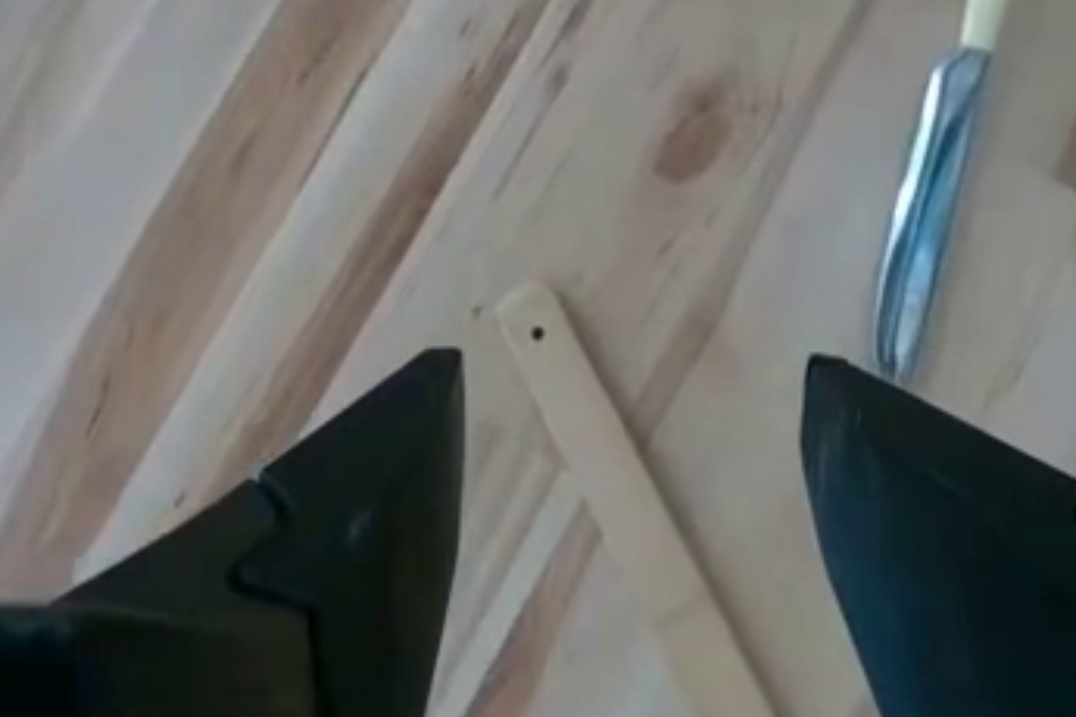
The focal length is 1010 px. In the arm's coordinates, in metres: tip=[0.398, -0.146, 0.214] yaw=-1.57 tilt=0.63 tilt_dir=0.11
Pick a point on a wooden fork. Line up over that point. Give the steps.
Wooden fork: pixel (625, 509)
Where the gripper would land: (626, 480)
Error right in the image ≈ 0.000 m
Error up in the image ≈ -0.008 m
Image right, in the arm's axes = (cos(yaw), sin(yaw)) = (cos(-1.57), sin(-1.57)) = (0.001, -1.000)
Image up, in the arm's axes = (-sin(yaw), cos(yaw)) = (1.000, 0.001)
Move = error right × image right + error up × image up = 0.000 × (0.001, -1.000) + (-0.008) × (1.000, 0.001) = (-0.008, 0.000) m
New position = tip + move = (0.398, -0.146) + (-0.008, 0.000) = (0.390, -0.146) m
Distance to move = √((-0.008)² + 0.000²) = 0.008 m
Lined up to begin with (within 0.02 m)? 0.008 < 0.02, so yes
